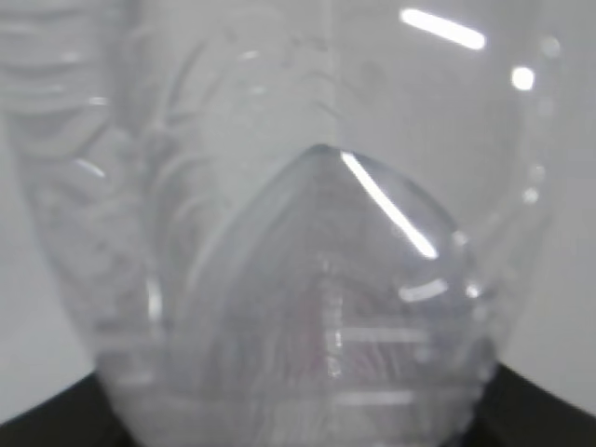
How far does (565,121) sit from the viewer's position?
0.344 metres

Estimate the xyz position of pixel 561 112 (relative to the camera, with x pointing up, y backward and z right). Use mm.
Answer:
(71, -346, 196)

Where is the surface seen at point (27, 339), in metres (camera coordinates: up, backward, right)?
(-0.081, -0.279, -0.165)

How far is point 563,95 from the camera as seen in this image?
347 millimetres

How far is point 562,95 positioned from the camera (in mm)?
348

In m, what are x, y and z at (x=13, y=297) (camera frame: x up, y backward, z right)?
(-0.053, -0.267, -0.166)

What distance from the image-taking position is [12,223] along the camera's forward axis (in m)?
0.261

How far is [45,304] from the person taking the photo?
290 millimetres

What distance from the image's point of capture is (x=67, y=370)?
31.3 centimetres

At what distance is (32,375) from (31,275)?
6.3 cm

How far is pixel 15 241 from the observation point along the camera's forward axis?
26.4 cm

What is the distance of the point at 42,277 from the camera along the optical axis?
286 mm

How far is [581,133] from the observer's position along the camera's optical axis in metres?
0.337
